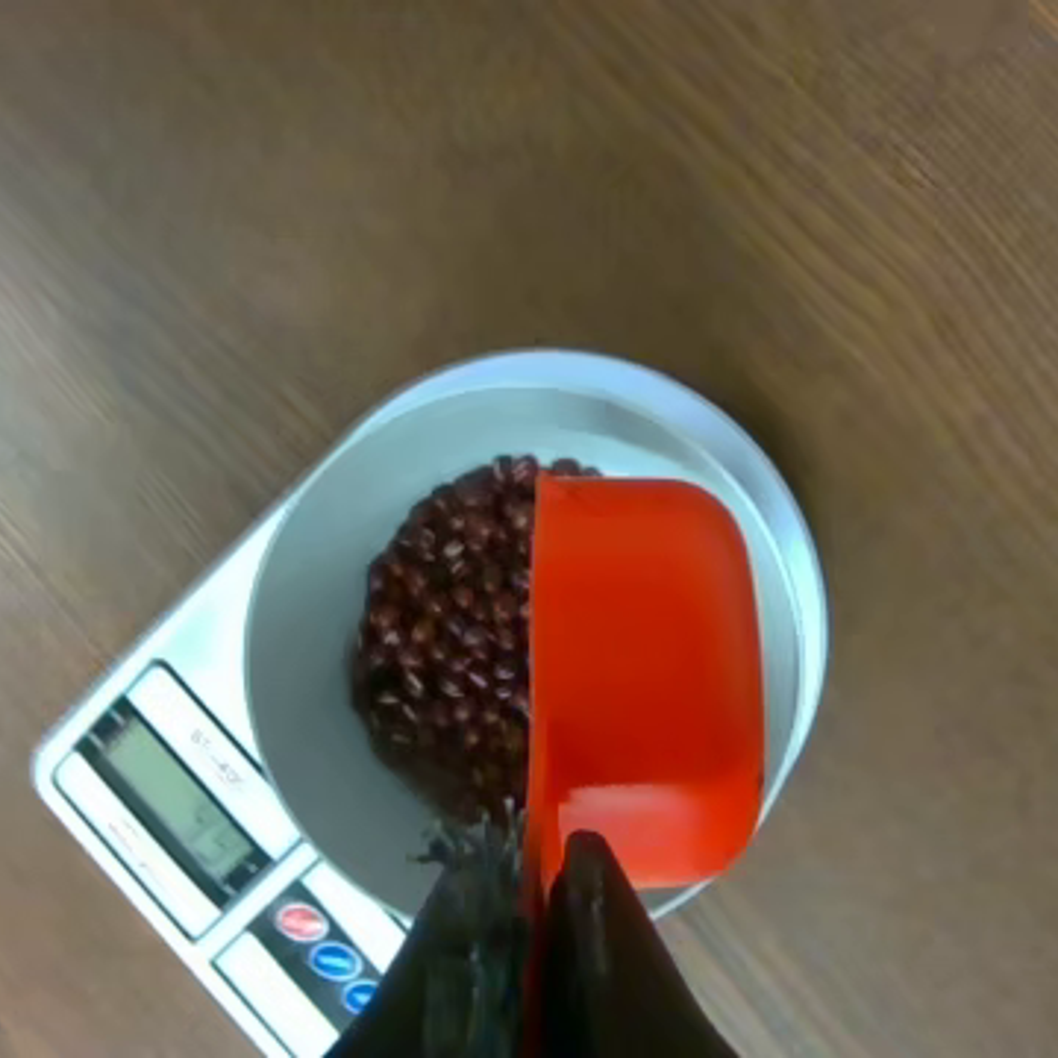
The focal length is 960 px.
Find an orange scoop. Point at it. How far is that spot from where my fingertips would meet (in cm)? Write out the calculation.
Where the fingertips would meet: pixel (547, 877), depth ≈ 9.5 cm
Orange scoop: pixel (648, 621), depth ≈ 10.7 cm
Ahead = object depth - fingertip depth = 10.7 - 9.5 = 1.2 cm
Right of the fingertips ≈ 1.1 cm
Down from the fingertips ≈ -2.4 cm
Total distance = √(ahead² + right² + down²) = √(1.2² + 1.1² + (-2.4)²) = 2.9 cm
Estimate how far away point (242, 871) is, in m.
0.275
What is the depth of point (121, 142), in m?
0.303
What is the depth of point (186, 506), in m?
0.299
